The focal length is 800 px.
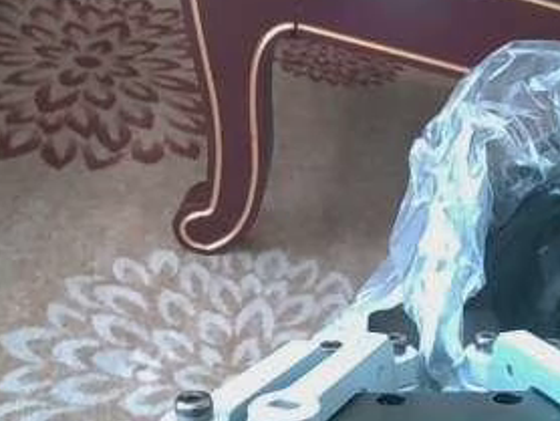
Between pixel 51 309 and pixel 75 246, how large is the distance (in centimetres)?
10.0

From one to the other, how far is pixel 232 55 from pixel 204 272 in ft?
0.860

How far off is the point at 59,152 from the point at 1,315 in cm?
29.7

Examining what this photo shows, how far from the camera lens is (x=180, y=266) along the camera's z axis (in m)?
0.942

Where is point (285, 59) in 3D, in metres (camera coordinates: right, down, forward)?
(0.010, -0.270, 1.411)

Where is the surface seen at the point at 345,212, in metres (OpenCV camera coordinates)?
(0.091, 0.002, 1.086)

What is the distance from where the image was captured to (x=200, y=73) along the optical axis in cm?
83.3

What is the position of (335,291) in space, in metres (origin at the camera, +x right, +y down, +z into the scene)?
(0.068, 0.095, 0.955)

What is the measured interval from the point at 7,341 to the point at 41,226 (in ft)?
0.576

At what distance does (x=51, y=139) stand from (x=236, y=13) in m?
0.411

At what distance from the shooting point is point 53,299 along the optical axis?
2.848 feet

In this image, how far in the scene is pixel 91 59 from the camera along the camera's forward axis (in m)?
1.285

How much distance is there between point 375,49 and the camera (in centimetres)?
78.0

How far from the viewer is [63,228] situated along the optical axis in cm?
95.6

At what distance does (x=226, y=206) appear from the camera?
0.930 metres

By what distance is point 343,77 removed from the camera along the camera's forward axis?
55.85 inches

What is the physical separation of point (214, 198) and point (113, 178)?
0.616 feet

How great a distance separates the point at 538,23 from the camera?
74.3 centimetres
